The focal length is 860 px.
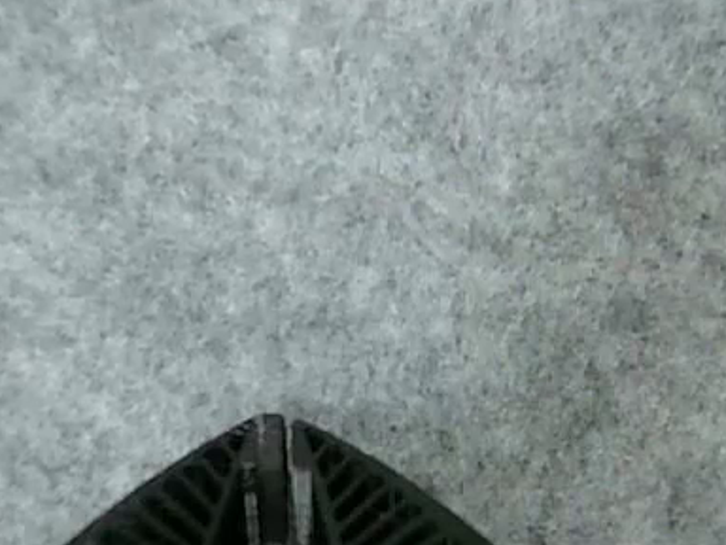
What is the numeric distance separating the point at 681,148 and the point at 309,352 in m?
0.070

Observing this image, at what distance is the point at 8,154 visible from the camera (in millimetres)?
124

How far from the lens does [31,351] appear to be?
121 mm

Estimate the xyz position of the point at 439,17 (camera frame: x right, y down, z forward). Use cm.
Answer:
(1.2, -4.0, 13.8)

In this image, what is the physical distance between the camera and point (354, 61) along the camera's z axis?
135mm

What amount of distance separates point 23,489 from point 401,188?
7.1 cm

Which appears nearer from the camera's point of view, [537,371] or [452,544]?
[452,544]

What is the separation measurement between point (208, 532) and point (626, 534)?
0.070 meters

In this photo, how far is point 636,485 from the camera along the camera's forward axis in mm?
137

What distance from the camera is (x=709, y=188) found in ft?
0.475

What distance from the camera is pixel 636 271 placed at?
0.462 feet

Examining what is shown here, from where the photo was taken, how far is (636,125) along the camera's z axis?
0.470 feet

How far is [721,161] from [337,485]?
0.277 feet

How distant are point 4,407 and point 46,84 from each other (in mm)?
48

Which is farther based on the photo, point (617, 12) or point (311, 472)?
point (617, 12)

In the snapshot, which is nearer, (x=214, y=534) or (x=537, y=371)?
(x=214, y=534)

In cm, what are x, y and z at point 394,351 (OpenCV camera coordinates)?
(0.5, 1.2, 13.1)

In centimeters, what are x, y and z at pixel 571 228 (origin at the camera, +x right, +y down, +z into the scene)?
(3.3, -0.7, 13.9)

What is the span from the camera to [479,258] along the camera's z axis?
0.136 meters

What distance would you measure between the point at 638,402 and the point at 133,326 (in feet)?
0.262

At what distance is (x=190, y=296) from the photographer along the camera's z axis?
12.6cm
